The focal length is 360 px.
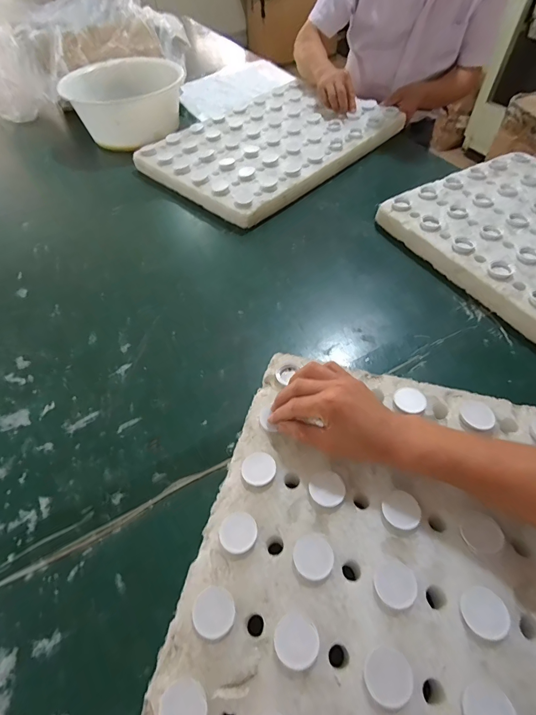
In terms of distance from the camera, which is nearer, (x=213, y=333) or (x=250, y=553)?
(x=250, y=553)

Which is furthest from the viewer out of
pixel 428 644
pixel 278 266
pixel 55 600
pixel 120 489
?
pixel 278 266

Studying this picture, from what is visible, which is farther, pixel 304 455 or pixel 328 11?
pixel 328 11

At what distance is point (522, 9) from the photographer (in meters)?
1.78

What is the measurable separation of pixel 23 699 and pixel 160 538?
0.503 ft

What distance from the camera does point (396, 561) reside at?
0.32 metres

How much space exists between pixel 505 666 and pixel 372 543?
121 mm

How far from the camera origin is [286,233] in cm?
68.5

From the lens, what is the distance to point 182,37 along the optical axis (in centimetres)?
109.9

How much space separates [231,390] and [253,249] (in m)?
0.29

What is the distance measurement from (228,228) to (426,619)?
2.109ft

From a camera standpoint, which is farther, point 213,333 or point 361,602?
point 213,333

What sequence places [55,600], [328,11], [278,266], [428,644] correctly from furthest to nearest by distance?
[328,11] → [278,266] → [55,600] → [428,644]

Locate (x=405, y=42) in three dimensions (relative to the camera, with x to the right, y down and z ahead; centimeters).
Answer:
(37.0, -84.8, 98.1)

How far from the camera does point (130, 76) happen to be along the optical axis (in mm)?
899

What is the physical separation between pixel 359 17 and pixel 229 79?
439mm

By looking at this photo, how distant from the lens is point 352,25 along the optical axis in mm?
1010

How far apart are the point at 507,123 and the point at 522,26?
0.75 metres

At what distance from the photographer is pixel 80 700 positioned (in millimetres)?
303

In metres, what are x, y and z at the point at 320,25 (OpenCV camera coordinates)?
(0.140, -0.889, 0.977)

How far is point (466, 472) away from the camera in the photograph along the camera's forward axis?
31.1 centimetres

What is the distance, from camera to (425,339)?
1.693 ft

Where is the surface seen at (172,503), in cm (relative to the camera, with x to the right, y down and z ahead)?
(-10.2, 15.5, 38.8)
